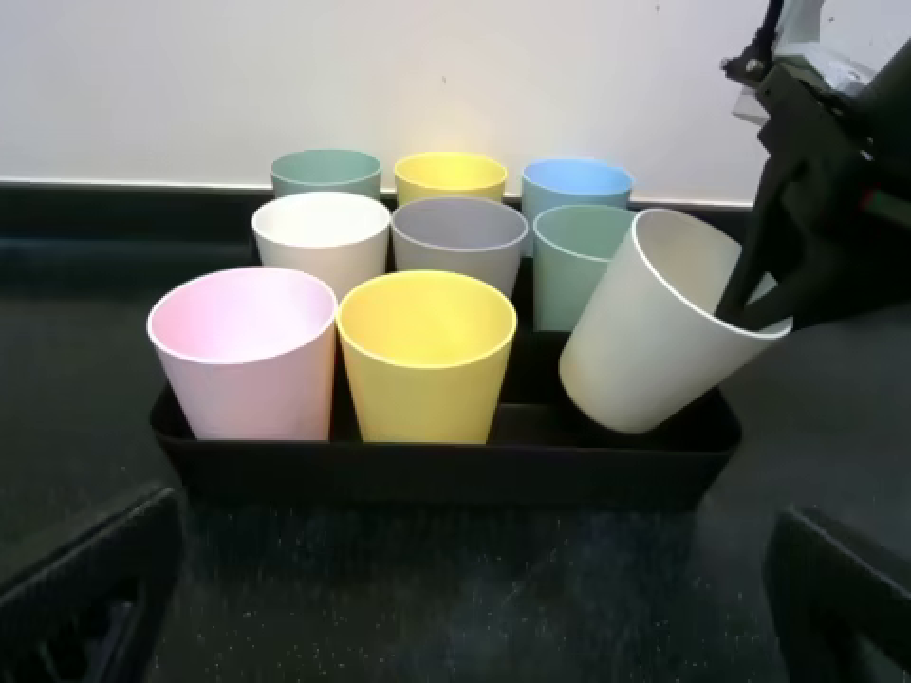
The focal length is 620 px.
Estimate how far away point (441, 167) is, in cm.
42.1
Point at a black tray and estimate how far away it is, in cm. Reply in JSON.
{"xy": [420, 465], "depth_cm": 26.0}
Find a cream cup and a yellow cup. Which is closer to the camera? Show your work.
Cream cup: at (655, 329), depth ≈ 23.8 cm
Yellow cup: at (427, 351), depth ≈ 30.1 cm
Comparison: 23.8 < 30.1
Answer: cream cup
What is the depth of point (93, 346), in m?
0.378
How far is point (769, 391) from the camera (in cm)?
36.0
